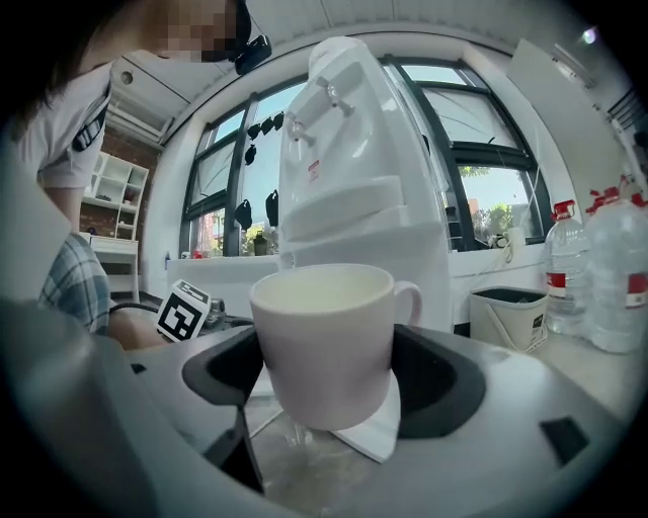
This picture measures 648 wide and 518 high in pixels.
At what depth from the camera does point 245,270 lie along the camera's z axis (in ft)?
1.056

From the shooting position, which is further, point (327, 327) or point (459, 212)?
point (459, 212)

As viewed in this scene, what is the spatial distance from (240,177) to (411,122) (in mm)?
1603

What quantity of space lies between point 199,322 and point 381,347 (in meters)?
0.232

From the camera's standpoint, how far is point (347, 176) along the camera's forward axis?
23.1 cm

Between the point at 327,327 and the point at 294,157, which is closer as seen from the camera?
the point at 327,327

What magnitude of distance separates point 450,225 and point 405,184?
0.821 metres

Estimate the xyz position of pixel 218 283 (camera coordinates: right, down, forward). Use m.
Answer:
(-0.253, 0.069, 0.314)

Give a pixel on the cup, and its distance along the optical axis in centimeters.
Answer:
[325, 340], 5.1 centimeters

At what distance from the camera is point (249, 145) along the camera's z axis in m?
1.297

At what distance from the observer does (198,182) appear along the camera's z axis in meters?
1.492

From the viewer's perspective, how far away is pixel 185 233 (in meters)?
1.477

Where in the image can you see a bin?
(510,316)

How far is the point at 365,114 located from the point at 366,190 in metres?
0.183

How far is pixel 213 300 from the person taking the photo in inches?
8.52

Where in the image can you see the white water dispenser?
[354, 182]

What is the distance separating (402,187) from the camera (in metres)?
0.138

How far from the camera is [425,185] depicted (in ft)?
0.408

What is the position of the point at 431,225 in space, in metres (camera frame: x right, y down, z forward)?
(0.106, -0.029, 0.132)

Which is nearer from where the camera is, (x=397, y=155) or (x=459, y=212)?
(x=397, y=155)
